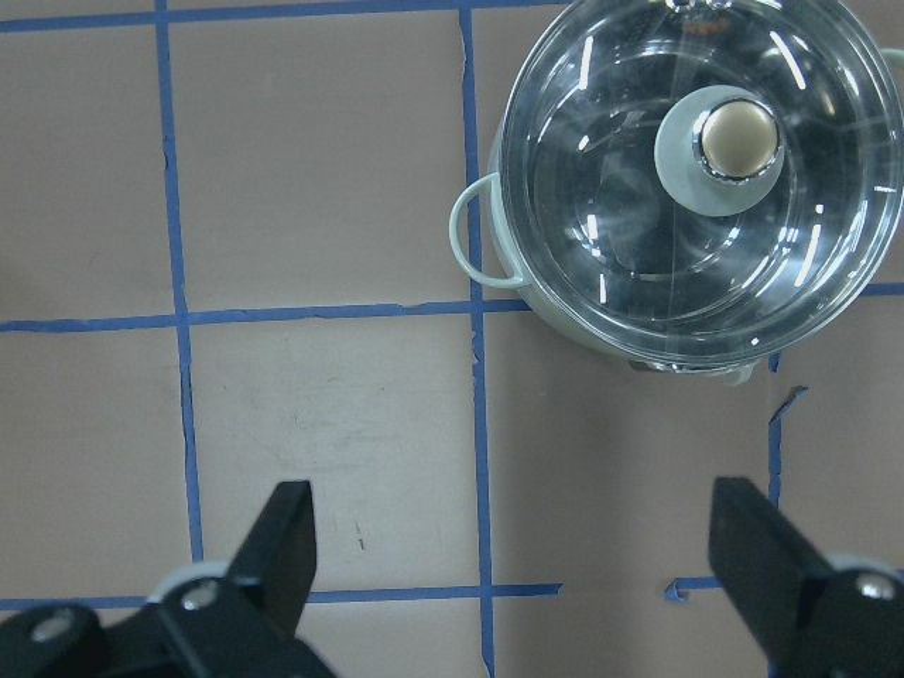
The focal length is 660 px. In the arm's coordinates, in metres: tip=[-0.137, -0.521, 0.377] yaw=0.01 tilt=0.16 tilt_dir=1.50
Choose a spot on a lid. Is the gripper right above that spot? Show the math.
Lid: at (701, 170)
Going straight down, the gripper lands at: (482, 362)
Offset right in the image ≈ 0.110 m
Offset up in the image ≈ 0.114 m
Image right, in the arm's axes = (cos(yaw), sin(yaw)) = (cos(0.01), sin(0.01)) = (1.000, 0.010)
Image up, in the arm's axes = (-sin(yaw), cos(yaw)) = (-0.010, 1.000)
Move = offset right * image right + offset up * image up = 0.110 * (1.000, 0.010) + 0.114 * (-0.010, 1.000) = (0.109, 0.115) m
Target = tip + move = (-0.137, -0.521) + (0.109, 0.115) = (-0.028, -0.406) m
Distance to move = sqrt(0.109^2 + 0.115^2) = 0.158 m
Lined up (within 0.02 m)? 0.158 >= 0.02, so no
